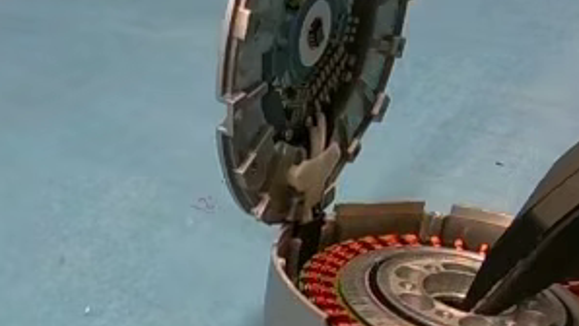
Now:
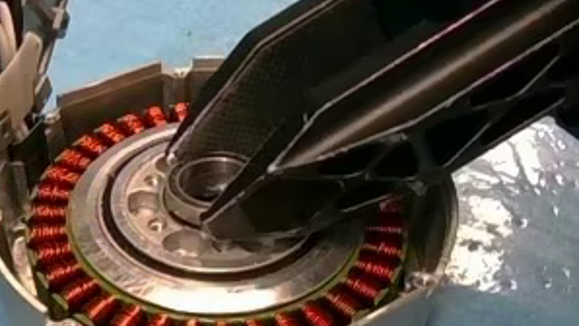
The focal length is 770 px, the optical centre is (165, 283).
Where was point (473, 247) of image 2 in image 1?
out of view
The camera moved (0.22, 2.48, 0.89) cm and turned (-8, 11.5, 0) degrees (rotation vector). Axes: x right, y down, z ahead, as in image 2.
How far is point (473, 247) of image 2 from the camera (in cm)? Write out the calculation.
In image 1: out of view, so can't triangulate
Depth by eye ≈ 18.5 cm
